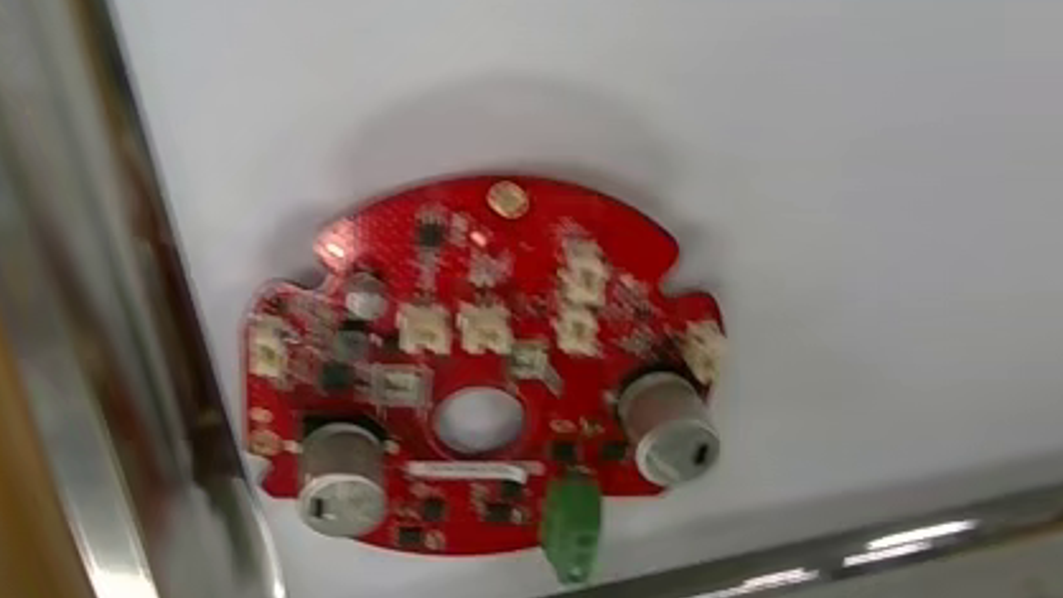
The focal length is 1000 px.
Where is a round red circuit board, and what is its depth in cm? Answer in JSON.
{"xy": [438, 344], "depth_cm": 18.2}
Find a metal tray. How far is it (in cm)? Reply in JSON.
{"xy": [108, 586], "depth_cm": 17.7}
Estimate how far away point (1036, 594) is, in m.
0.21
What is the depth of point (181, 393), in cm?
18.8
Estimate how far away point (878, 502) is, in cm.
22.2
